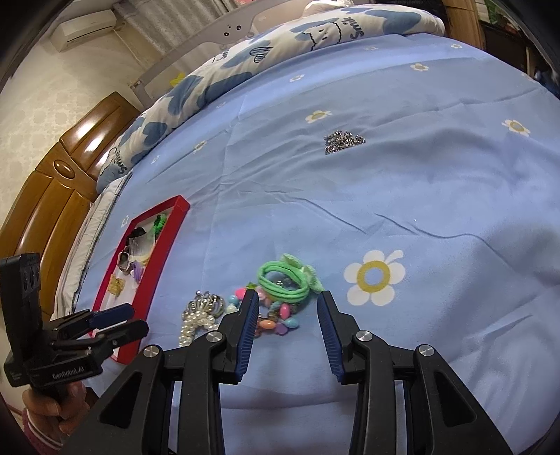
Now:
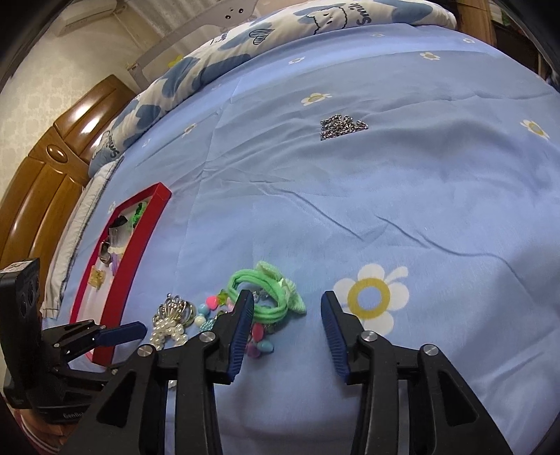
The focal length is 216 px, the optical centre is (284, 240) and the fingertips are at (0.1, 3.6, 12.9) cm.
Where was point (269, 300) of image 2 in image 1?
[292, 286]
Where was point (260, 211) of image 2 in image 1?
[278, 217]
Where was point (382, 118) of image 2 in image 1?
[377, 132]
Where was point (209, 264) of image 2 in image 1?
[233, 264]
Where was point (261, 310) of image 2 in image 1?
[287, 292]
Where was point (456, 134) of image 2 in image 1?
[441, 142]
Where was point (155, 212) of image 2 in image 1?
[176, 222]
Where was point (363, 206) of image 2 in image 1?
[364, 207]
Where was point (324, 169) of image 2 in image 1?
[330, 179]
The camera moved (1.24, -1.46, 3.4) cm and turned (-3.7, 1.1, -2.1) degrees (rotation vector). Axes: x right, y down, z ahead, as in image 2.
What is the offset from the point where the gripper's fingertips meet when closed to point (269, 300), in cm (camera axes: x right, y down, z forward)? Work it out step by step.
In image 1: (292, 286)
Lens distortion: small
Without the rotation = (292, 286) rotated by (3.7, -1.1, 2.1) degrees = (286, 272)
Disparity in y = 272 − 300 = -28 px
Pixels from centre = 272 − 240 = 32 px
Depth = (focal length × move down − pixels from centre × move ahead) ÷ disparity = (216 × (-1.46) − 32 × 3.4) ÷ (-28) = (-315.36 − 108.8) ÷ (-28) = -424.16 ÷ (-28) = 15.1 cm
Right of the camera = (x − centre x) × depth ÷ focal length = (269 − 284) × 15.1 ÷ 216 = -1.0 cm
Down from the camera = (y − centre y) × depth ÷ focal length = (300 − 240) × 15.1 ÷ 216 = 4.2 cm
From the fingertips = (right, down, depth) − fingertips = (-1.0, 4.2, 15.1) − (0.1, 3.6, 12.9) = (-1.1, 0.6, 2.2) cm
Between the fingers? no
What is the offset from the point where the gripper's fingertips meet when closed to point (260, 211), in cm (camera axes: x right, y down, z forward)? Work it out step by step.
In image 1: (278, 217)
Lens distortion: small
Without the rotation = (278, 217) rotated by (3.7, -1.1, 2.1) degrees = (275, 202)
Disparity in x = 275 − 260 = 15 px
Pixels from centre = 275 − 284 = -9 px
Depth = (focal length × move right − pixels from centre × move ahead) ÷ disparity = (216 × 1.24 − (-9) × 3.4) ÷ 15 = (267.84 − (-30.6)) ÷ 15 = 298.44 ÷ 15 = 19.9 cm
Right of the camera = (x − centre x) × depth ÷ focal length = (260 − 284) × 19.9 ÷ 216 = -2.2 cm
Down from the camera = (y − centre y) × depth ÷ focal length = (211 − 240) × 19.9 ÷ 216 = -2.7 cm
From the fingertips = (right, down, depth) − fingertips = (-2.2, -2.7, 19.9) − (0.1, 3.6, 12.9) = (-2.3, -6.3, 7.0) cm
Between the fingers? no
